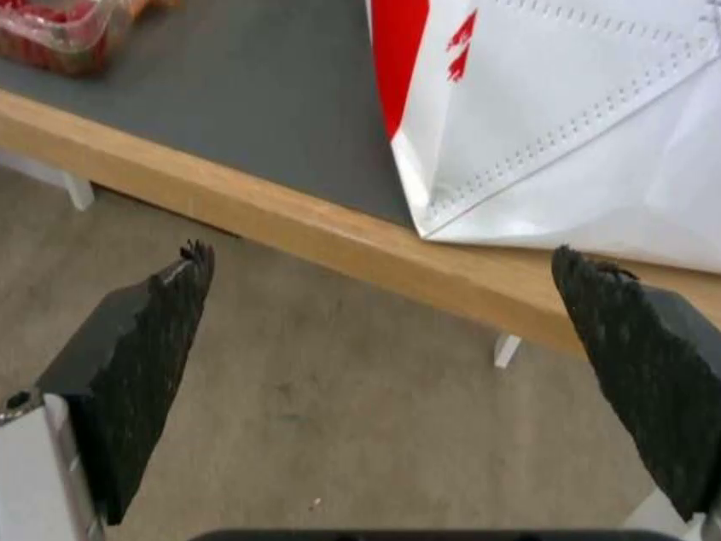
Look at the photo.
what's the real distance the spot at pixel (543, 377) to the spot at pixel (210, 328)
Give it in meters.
0.93 meters
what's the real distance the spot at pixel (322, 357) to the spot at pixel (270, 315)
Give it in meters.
0.17 meters
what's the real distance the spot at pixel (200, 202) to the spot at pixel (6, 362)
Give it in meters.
1.05 meters
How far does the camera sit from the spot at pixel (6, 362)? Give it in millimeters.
958 millimeters
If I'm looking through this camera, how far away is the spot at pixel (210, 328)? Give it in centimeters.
110 centimeters
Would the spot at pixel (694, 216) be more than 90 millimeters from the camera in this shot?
yep
